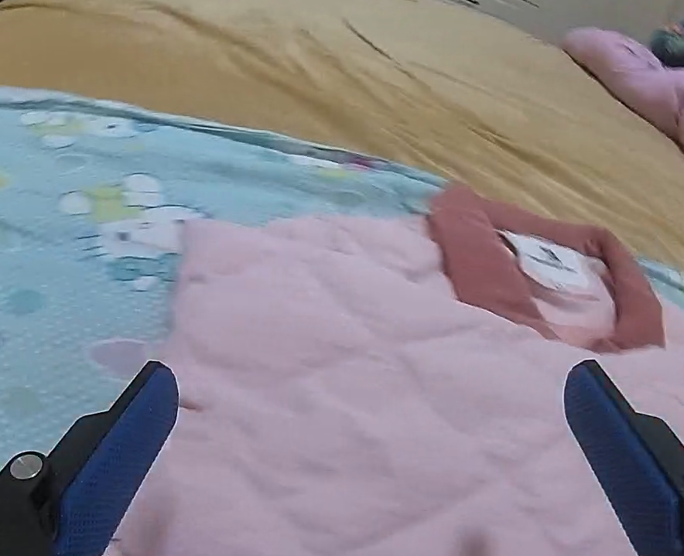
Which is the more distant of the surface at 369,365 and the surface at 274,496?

surface at 369,365

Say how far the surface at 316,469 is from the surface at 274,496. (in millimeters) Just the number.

20

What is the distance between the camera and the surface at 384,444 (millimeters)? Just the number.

178

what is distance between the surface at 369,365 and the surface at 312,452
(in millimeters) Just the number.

52

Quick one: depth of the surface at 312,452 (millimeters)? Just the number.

171

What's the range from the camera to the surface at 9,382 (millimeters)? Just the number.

205

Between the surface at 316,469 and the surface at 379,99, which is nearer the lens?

surface at 316,469

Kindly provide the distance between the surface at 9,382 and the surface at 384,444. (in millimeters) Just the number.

195

